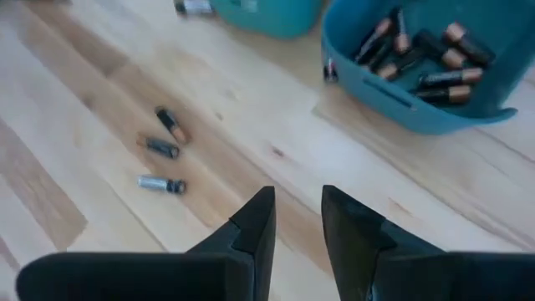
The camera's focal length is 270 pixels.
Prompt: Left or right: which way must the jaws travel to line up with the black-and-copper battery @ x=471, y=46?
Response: Right.

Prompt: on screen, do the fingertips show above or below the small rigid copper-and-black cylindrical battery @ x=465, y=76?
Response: Below.

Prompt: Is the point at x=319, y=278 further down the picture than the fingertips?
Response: Yes.

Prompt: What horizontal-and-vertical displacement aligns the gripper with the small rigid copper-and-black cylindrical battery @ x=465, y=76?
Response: Right 0.158 m and up 0.037 m.

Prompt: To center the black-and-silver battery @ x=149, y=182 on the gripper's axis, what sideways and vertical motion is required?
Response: Left 0.138 m and down 0.071 m.

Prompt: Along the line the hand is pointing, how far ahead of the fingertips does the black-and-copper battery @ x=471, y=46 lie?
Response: 0.164 m.

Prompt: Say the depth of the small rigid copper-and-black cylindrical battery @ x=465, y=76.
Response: 0.234 m.

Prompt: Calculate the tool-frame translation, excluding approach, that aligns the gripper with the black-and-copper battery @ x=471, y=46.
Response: Right 0.168 m and up 0.062 m.

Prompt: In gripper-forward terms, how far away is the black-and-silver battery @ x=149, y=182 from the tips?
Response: 0.155 m.

